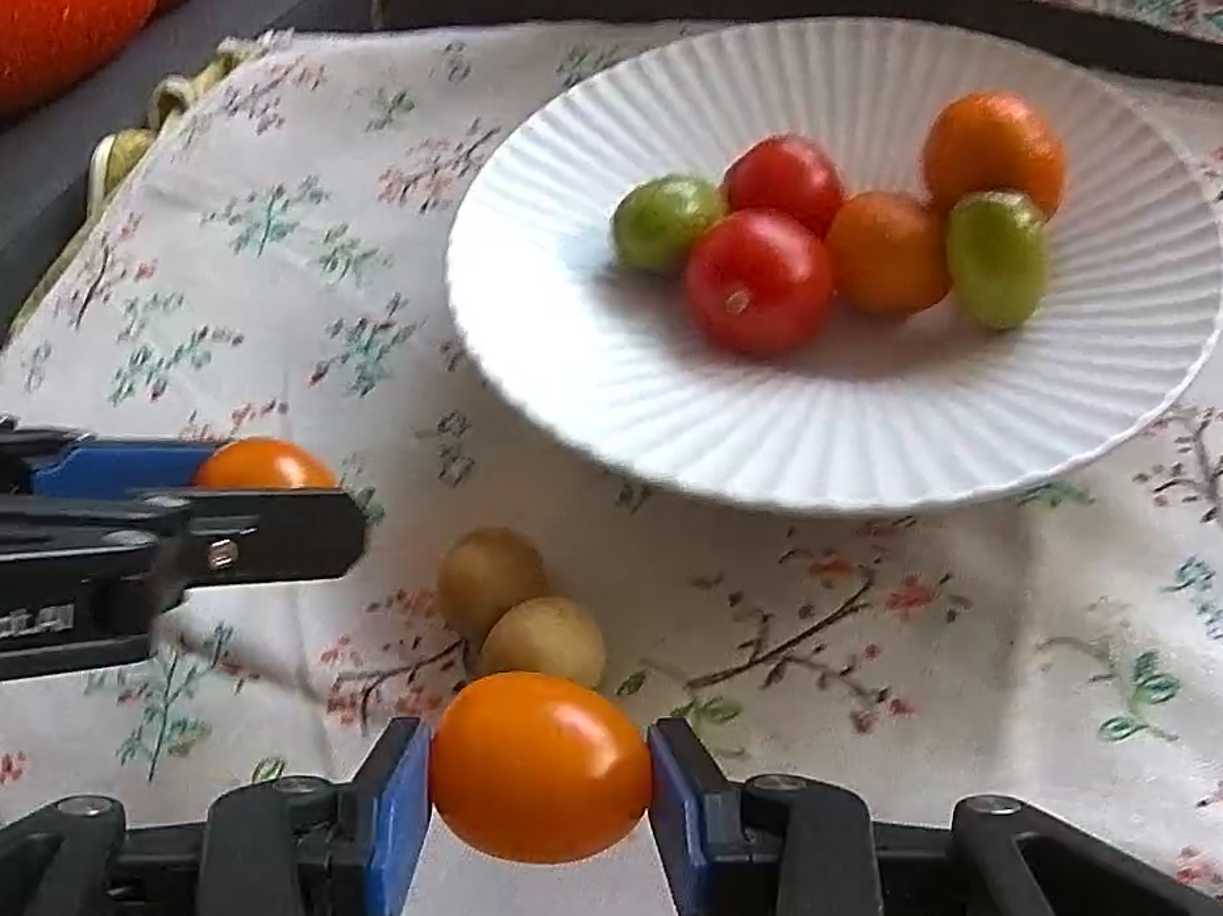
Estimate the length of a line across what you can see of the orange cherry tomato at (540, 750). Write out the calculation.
Real size: about 2.7 cm
Endpoints: (540, 674), (540, 862)
Size in the image = 862 - 674 = 188 px
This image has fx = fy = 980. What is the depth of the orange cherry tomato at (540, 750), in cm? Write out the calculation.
Distance = focal length * real size / size in the image = 980 * 2.7 / 188 = 14.1 cm
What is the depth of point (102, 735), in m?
0.246
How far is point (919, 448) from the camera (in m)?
0.200
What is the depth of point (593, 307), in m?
0.262
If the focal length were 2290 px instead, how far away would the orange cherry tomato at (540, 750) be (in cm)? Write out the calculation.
Distance = focal length * real size / size in the image = 2290 * 2.7 / 188 = 32.9 cm
